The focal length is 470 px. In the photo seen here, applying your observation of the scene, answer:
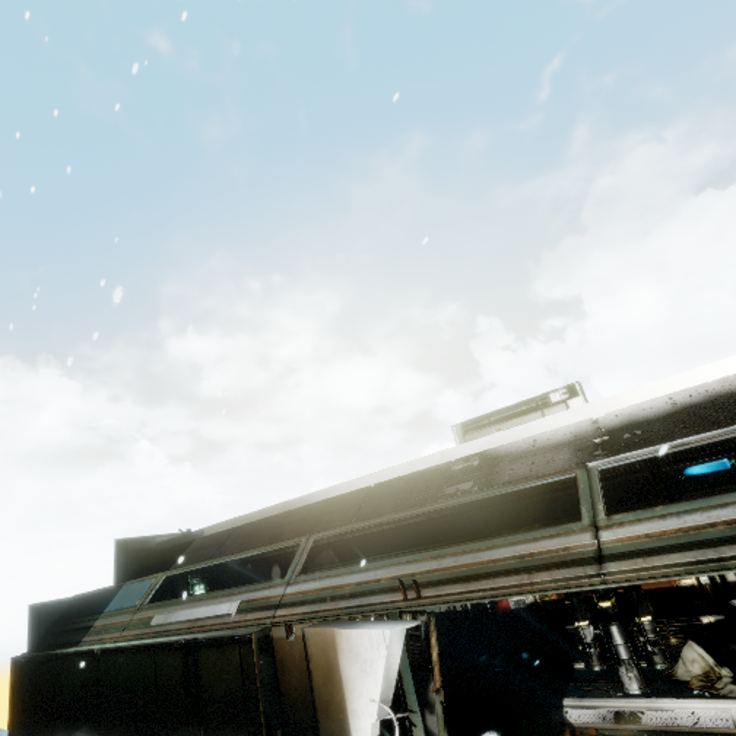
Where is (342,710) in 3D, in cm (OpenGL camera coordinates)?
(-22, -290, -378)

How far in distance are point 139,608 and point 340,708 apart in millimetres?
5188

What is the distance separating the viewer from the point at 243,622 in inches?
215

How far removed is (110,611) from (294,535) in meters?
3.75

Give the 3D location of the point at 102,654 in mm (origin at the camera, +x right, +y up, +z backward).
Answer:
(-3993, -4348, -6559)

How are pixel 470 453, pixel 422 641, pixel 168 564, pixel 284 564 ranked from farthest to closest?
pixel 284 564, pixel 168 564, pixel 470 453, pixel 422 641

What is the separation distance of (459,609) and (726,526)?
1021cm

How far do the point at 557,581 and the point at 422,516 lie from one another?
6567 millimetres

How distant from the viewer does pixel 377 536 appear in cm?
1184

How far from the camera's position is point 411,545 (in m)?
11.7

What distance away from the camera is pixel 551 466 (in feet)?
18.6

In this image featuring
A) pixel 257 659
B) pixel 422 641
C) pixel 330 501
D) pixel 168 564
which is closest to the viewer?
pixel 422 641

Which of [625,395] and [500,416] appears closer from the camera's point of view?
[625,395]

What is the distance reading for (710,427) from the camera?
486 cm

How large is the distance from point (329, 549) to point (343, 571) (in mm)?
8035

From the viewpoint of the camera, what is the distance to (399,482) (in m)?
7.38

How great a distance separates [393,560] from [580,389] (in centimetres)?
575

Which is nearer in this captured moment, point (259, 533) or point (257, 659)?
point (257, 659)

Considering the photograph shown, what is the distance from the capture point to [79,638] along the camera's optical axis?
25.4 feet

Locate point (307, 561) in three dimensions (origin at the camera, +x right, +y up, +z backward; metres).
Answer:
(-1.81, -5.72, -13.27)

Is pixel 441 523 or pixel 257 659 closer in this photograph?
pixel 257 659

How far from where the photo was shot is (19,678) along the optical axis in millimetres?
8026

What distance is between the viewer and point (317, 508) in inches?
321
